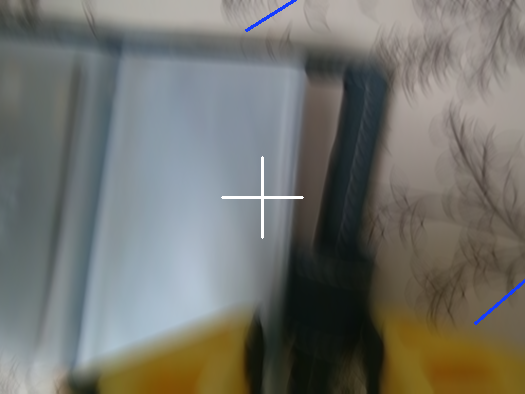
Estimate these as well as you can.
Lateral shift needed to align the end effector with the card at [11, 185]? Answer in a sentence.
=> The side-to-side move that centers the gripper on the card at [11, 185] is 9 centimeters left.
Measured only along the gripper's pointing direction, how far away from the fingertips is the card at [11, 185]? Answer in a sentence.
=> Only counting the approach direction, the card at [11, 185] is forward of the fingertip plane by 4 centimeters.
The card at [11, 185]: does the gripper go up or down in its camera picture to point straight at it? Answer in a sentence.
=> From the wrist cam's viewpoint, getting the tool on the card at [11, 185] means going up.
